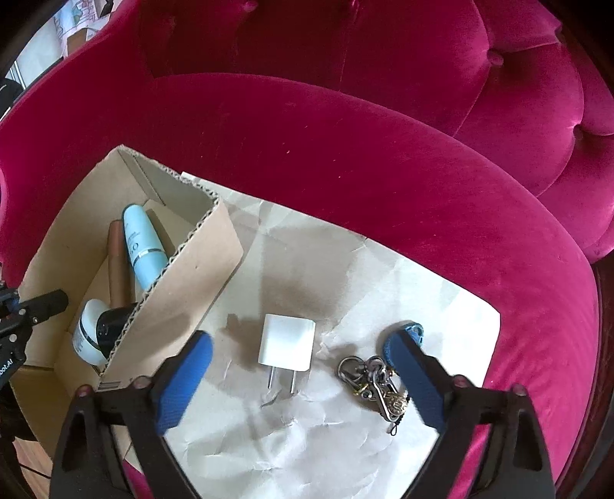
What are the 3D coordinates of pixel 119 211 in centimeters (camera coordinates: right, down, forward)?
(-15.3, -4.4, 14.8)

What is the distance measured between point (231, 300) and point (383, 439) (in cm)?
14.2

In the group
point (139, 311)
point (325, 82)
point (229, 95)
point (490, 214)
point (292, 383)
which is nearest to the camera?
point (139, 311)

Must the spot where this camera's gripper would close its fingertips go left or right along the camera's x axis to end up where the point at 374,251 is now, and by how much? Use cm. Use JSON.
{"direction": "right", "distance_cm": 4.5}

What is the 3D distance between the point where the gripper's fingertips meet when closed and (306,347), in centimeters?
1.0

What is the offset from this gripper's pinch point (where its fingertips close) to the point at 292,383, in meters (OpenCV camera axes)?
(-0.009, 0.038, 0.006)

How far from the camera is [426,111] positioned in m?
0.24

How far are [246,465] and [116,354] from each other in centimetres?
11.2

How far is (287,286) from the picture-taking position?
0.15 m

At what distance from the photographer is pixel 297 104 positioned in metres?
0.23

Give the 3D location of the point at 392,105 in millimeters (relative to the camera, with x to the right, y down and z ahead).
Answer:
(122, -222, 259)

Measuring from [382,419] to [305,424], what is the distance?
0.05m

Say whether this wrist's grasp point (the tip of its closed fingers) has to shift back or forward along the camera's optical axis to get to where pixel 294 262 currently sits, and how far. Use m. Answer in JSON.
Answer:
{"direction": "forward", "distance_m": 0.028}

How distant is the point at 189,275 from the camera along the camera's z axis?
103mm

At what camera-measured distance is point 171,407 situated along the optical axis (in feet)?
0.20

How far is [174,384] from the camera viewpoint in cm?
6.7

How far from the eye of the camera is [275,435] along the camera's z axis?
122 millimetres

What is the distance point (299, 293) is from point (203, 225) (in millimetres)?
79

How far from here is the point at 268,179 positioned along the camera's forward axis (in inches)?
7.29

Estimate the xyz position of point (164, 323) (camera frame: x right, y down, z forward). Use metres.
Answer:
(-0.071, 0.030, 0.102)

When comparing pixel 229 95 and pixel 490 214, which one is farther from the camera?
pixel 229 95

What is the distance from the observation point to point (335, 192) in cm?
18.3

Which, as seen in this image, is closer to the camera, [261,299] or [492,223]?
[261,299]

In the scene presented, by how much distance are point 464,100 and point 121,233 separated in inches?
15.85

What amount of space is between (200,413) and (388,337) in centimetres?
13.7

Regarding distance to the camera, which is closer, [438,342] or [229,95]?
[438,342]

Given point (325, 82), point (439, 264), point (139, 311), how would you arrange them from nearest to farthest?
point (139, 311) < point (439, 264) < point (325, 82)
